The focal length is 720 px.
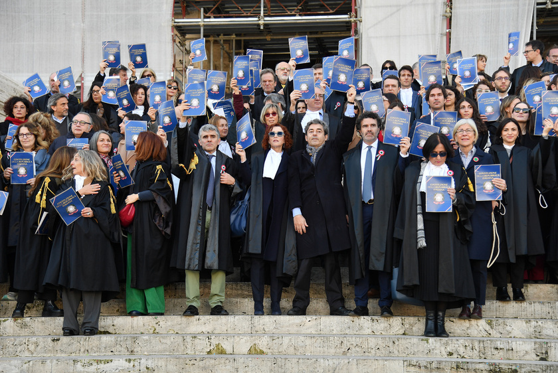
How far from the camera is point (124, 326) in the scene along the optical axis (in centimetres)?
680

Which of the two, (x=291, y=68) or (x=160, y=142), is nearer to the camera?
(x=160, y=142)

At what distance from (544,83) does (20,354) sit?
6162 mm

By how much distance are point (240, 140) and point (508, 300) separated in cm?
314

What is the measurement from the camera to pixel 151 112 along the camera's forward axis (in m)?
8.44

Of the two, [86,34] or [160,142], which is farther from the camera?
[86,34]

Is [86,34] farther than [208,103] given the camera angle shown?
Yes

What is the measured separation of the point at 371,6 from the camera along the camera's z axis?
14.2 meters

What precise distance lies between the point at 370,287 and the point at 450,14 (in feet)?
27.2

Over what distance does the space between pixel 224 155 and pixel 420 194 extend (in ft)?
6.84

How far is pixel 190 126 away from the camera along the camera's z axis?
27.4ft

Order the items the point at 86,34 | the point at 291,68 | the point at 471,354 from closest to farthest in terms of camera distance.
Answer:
the point at 471,354
the point at 291,68
the point at 86,34

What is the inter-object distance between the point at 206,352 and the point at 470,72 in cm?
519

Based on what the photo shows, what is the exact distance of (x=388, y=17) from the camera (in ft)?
46.2

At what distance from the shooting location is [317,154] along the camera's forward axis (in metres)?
7.37

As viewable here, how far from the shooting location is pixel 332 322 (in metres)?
6.66

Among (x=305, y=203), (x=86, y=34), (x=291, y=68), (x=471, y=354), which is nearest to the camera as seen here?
(x=471, y=354)

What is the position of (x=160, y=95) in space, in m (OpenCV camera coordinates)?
(-1.40, -1.08, 8.48)

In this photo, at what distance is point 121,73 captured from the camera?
9.77 m

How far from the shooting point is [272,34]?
56.5 feet

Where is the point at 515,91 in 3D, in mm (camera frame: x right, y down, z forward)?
(3099, -1247, 9414)

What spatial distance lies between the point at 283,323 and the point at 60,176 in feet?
8.77

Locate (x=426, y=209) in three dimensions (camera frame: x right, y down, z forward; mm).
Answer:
(1324, 206, 6473)
